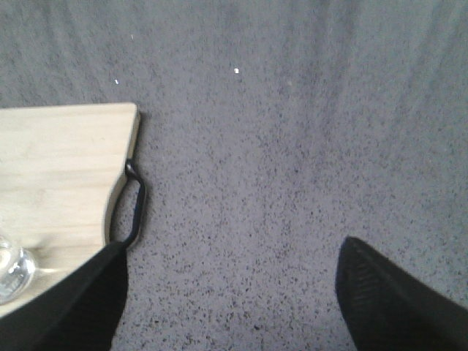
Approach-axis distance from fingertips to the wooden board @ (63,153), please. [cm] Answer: About 24.0cm
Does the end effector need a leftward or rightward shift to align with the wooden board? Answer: Left
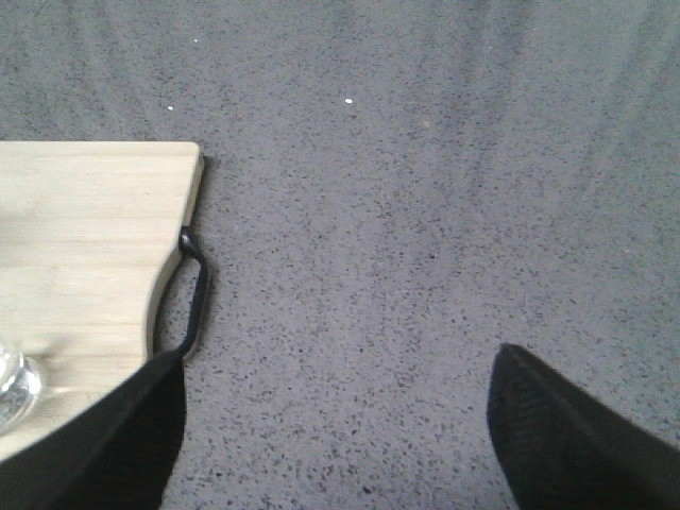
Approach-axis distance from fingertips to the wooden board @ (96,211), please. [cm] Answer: About 23.7cm
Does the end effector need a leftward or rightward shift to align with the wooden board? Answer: Left
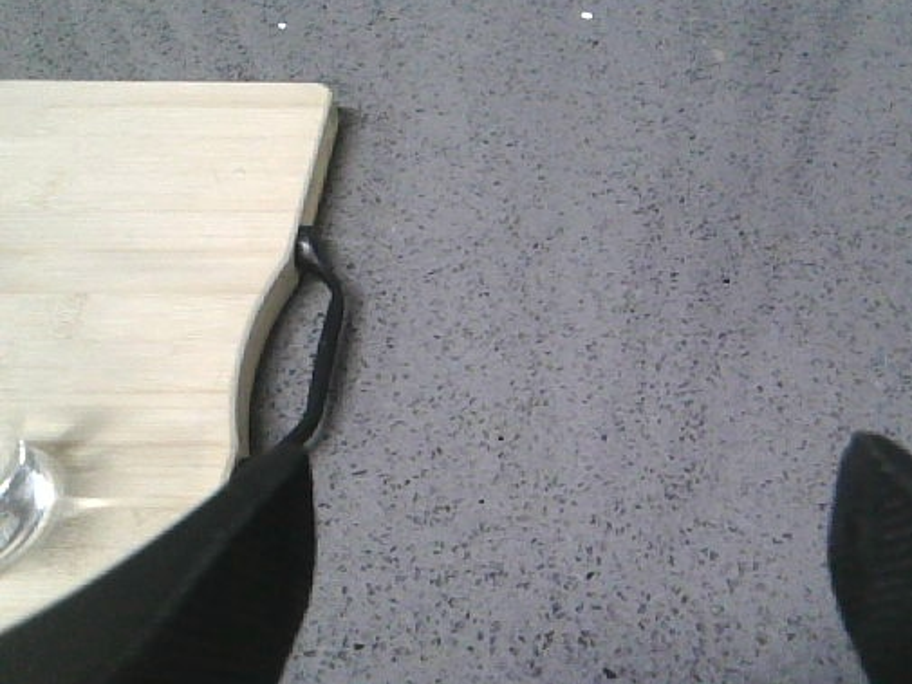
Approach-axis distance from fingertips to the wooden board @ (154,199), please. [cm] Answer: About 23.7cm
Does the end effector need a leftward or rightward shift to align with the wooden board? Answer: Left
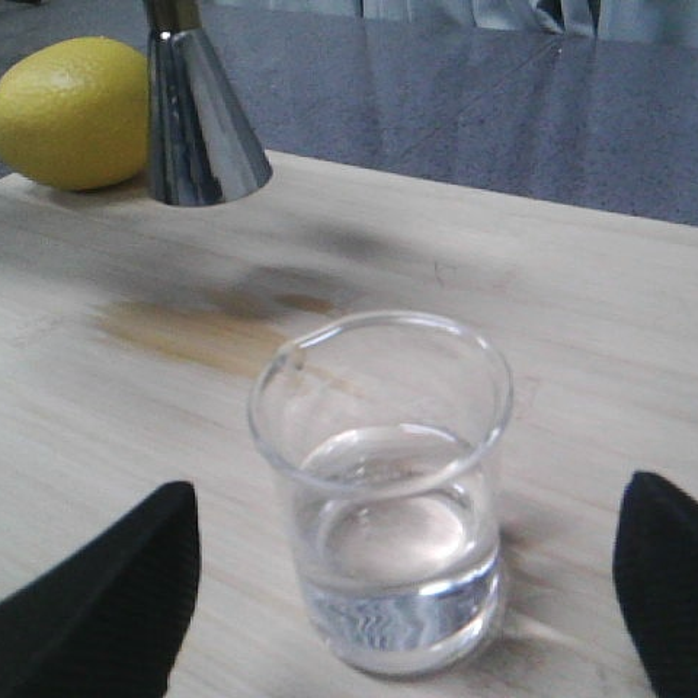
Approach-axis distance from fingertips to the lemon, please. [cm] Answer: About 22.9cm
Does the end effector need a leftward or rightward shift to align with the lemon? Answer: Left
